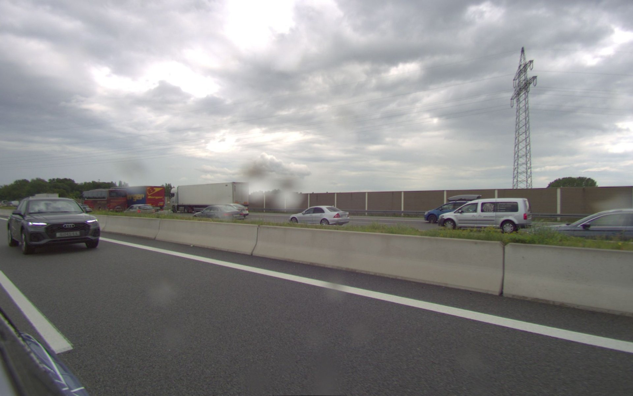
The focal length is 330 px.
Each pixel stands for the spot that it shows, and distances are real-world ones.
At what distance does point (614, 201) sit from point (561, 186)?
3.66m

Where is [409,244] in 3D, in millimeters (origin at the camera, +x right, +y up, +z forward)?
(1823, -851, 6110)

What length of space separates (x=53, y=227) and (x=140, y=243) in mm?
3123

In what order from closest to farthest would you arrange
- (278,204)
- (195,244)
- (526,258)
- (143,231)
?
(526,258), (195,244), (143,231), (278,204)

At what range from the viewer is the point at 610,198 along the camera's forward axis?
2712 cm

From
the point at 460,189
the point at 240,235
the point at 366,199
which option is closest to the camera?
the point at 240,235

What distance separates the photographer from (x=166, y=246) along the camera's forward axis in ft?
37.1

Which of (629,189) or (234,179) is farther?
(234,179)

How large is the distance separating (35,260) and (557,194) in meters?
36.0

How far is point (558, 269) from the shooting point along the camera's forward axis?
4.64 m

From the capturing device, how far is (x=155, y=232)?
13060mm

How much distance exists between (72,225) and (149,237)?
2.69 m

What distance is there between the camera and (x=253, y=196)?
41.7 meters

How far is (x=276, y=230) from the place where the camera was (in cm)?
852

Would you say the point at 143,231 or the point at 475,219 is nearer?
the point at 143,231

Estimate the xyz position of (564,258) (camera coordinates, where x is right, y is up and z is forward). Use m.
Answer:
(3.56, -0.84, 4.63)

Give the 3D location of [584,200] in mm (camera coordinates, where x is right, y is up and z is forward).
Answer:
(23393, -267, 28221)

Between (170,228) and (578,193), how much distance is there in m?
32.7

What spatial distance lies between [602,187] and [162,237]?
3360cm

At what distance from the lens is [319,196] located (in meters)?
47.6

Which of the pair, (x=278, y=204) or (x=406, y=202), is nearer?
(x=406, y=202)

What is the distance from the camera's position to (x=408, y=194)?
3867cm

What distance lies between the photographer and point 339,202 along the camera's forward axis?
45.2m
